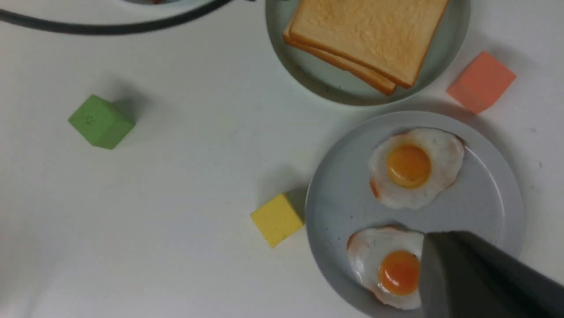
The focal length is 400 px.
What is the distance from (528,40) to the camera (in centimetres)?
37.9

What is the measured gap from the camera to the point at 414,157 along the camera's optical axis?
367mm

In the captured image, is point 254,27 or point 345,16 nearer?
point 345,16

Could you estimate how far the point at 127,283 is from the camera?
0.39m

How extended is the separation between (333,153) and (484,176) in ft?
0.46

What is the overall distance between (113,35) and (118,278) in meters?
0.24

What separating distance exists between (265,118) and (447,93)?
0.569 feet

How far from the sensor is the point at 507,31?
0.38 m

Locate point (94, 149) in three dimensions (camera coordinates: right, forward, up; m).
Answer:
(-0.196, 0.402, 0.017)

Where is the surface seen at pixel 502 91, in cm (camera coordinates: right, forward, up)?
(18.1, 34.2, 6.4)

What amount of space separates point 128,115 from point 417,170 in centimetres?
28.6

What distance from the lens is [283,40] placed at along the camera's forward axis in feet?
1.28

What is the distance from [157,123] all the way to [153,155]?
0.03 m

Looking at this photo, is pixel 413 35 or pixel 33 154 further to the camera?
pixel 33 154

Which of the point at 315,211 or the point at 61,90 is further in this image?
the point at 61,90

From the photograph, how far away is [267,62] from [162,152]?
5.37 inches

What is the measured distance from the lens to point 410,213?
37.1 cm

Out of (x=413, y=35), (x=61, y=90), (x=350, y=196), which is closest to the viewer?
(x=413, y=35)

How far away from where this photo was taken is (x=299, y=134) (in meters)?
0.39

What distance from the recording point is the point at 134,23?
0.41 metres

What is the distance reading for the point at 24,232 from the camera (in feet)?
1.31

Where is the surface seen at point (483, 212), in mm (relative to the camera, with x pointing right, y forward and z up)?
(176, 366, -42)

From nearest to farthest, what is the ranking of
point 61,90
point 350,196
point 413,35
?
point 413,35 → point 350,196 → point 61,90
